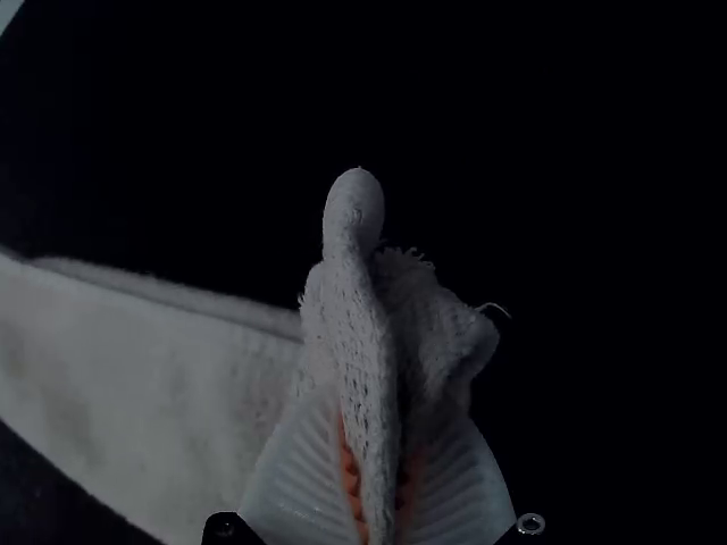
> Depth ordering question: point (28, 341) in front of point (222, 292) relative to the camera?
no
> Depth ordering question: point (26, 240) in front of point (38, 346) relative to the camera?
no
> Depth ordering question: point (100, 263) in front of point (7, 167) relative to the camera?
yes
> I want to know how far point (48, 334) is from the camera.
around 29.8 centimetres
> How far would I have to move to get from point (48, 334) to point (38, 346) in a straight line?
around 1.1 centimetres
